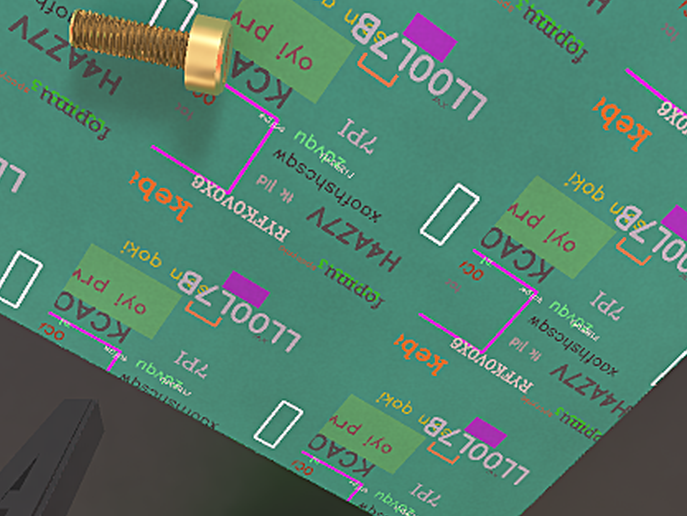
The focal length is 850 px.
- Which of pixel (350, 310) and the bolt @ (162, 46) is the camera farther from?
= pixel (350, 310)
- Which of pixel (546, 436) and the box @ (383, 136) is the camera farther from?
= pixel (546, 436)
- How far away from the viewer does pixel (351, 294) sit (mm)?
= 154
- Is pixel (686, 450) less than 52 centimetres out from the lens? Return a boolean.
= true
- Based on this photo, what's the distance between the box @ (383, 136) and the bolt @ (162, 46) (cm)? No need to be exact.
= 4
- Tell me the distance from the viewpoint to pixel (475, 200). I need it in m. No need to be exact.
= 0.14
